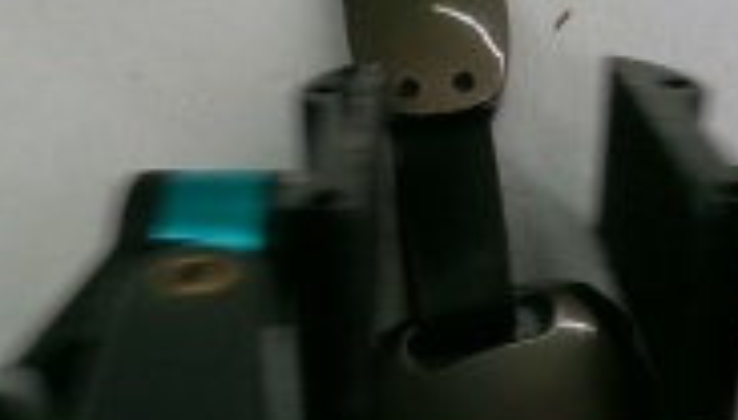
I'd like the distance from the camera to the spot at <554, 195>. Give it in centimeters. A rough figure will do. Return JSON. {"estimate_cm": 11}
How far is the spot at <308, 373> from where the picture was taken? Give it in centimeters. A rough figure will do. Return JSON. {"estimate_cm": 8}
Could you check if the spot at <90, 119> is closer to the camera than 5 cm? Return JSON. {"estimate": false}
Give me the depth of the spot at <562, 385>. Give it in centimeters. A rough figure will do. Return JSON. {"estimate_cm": 9}
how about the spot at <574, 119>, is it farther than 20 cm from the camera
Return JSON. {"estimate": false}
